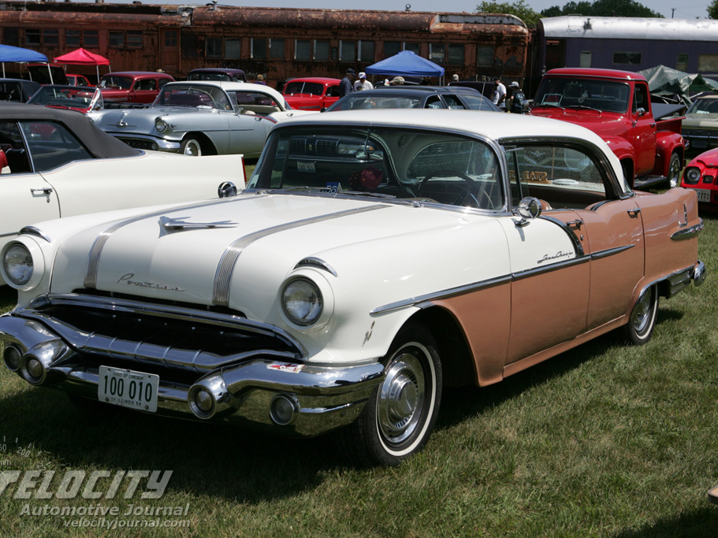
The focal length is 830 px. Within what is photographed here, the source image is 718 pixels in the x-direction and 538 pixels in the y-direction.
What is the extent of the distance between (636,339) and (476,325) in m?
2.02

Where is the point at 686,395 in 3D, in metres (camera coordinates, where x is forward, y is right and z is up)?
(4.39, 1.72, -0.67)

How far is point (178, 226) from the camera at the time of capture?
11.1ft

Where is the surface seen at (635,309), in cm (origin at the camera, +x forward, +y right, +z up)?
(507, 168, -25)

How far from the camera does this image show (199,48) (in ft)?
95.7

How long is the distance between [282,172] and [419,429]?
1649mm

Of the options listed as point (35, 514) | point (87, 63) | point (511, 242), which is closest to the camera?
point (35, 514)

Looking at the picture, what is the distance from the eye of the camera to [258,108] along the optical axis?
48.2 feet

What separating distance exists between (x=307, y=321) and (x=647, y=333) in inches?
123

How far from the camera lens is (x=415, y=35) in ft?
94.3

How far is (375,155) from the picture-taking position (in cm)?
418

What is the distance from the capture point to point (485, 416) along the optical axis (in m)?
3.98

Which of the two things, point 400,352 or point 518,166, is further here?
point 518,166

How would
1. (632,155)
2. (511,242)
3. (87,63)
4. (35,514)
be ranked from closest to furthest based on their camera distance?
(35,514)
(511,242)
(632,155)
(87,63)

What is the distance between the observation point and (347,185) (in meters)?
4.20

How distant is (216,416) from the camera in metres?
2.99

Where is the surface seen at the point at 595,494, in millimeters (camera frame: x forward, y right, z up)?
(3275, 929, -886)

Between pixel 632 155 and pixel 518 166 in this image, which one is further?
pixel 632 155

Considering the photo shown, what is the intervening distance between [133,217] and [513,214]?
1768 mm

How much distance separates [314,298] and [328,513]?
2.59ft

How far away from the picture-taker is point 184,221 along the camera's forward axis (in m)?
3.46

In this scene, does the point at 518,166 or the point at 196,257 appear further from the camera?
the point at 518,166

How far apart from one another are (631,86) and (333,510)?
395 inches
